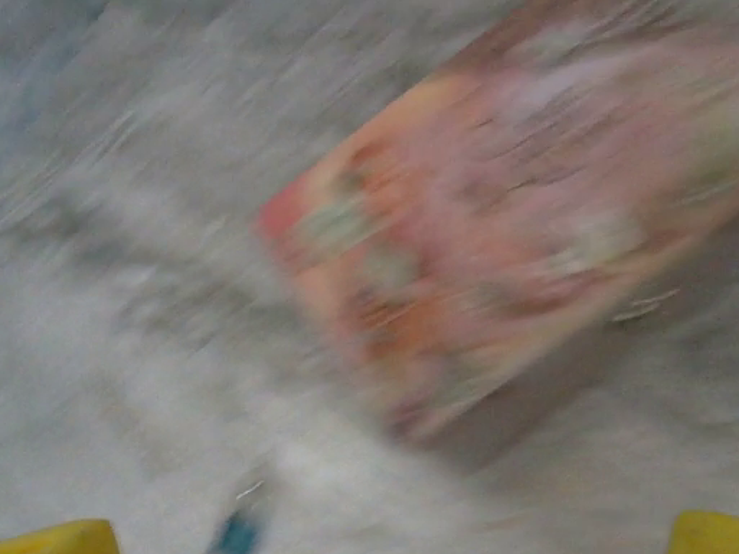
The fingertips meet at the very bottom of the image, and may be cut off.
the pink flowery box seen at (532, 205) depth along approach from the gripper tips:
193 millimetres.
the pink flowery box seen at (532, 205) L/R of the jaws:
Right.
